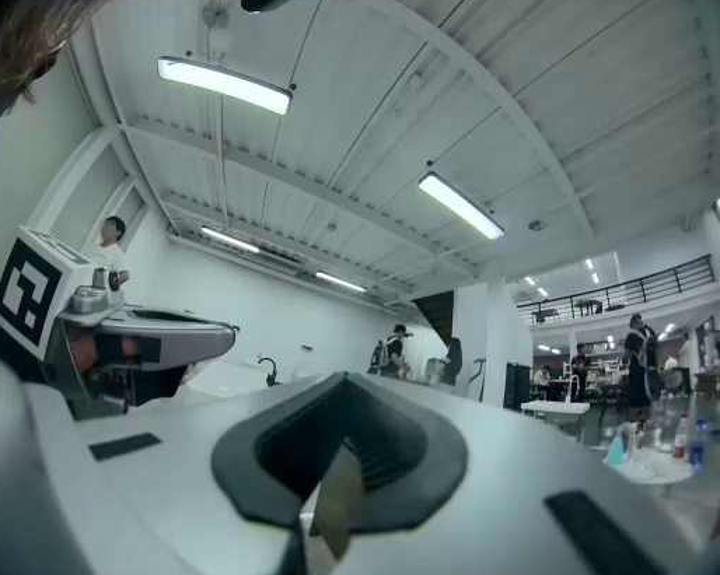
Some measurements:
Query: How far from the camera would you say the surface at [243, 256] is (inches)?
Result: about 167.3 inches
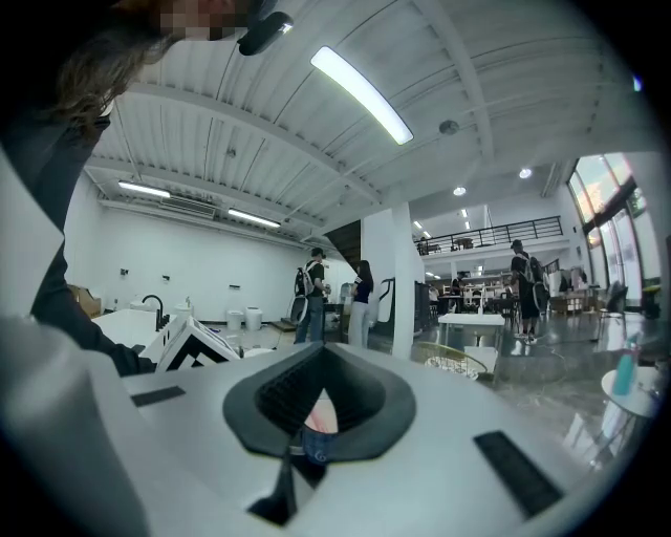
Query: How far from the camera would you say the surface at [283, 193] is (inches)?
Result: about 109.2 inches
